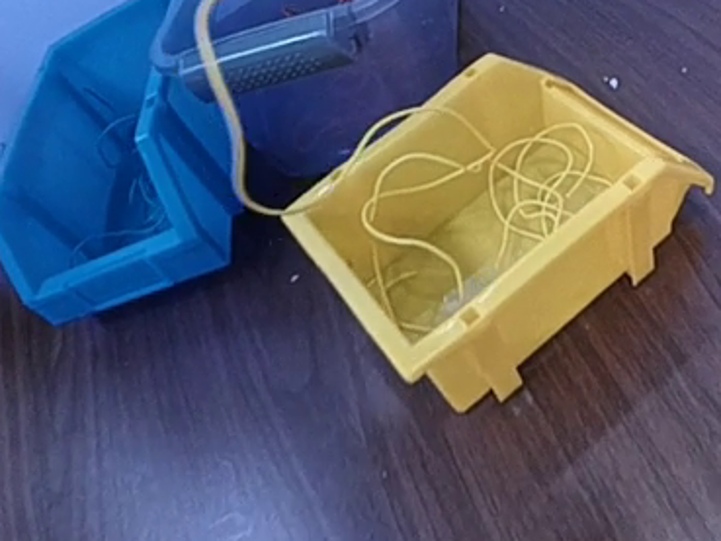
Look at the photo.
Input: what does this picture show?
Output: A yellow bin holding tangled yellow cord, next to a blue bin and a dark bluish container on a dark wood-look surface.
Input: How far is the point at column 204, row 198 from me, looking through this camera?
Output: 405 millimeters
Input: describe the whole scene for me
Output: A yellow plastic bin sits on a dark wood-grain surface with loose loops of yellow cord inside, and the cord runs out over its rim and up past the top of the frame. To its left is a blue bin with some thin blue-looking strands in it. Behind them is a dark bluish container with a grey, dotted latch or handle, cut off by the top edge.
Input: What is the distance between the camera and the point at column 516, row 500?
Output: 284 millimeters
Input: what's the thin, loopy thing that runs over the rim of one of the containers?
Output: A yellow cord or string
Input: More than 150 millimeters between the camera and the yellow bin near column 522, row 325?
Output: yes
